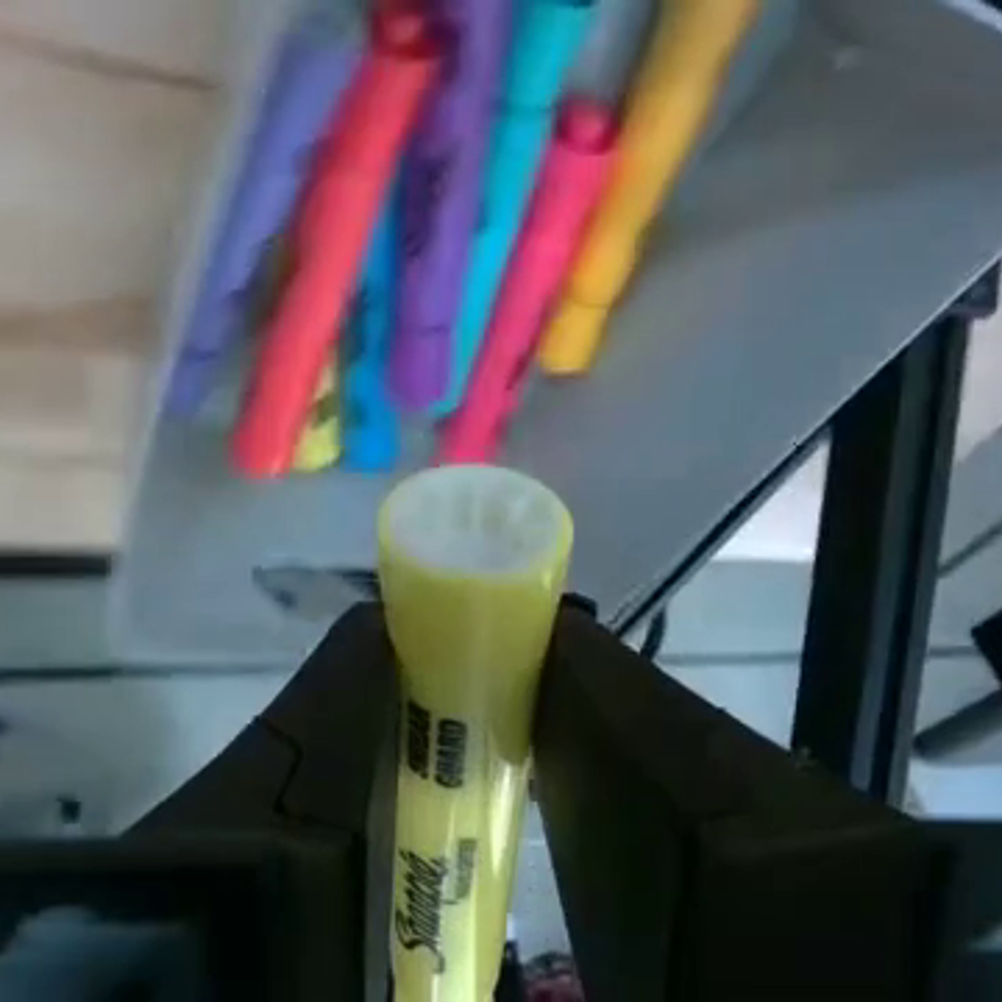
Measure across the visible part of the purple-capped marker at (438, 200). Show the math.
Real size ≈ 1.7 cm
Edge pixels: (403, 195), (480, 208)
Size in pixels = √((480 − 403)² + (208 − 195)²) = 78 px
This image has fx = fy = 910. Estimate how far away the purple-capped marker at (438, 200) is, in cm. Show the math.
Depth = focal length × real size / size in pixels = 910 × 1.7 / 78 = 19.8 cm
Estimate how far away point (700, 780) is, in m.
0.066
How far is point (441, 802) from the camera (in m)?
0.096
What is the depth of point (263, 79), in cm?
14.3
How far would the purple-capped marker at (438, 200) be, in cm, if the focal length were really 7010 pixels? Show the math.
Depth = focal length × real size / size in pixels = 7010 × 1.7 / 78 = 152.8 cm
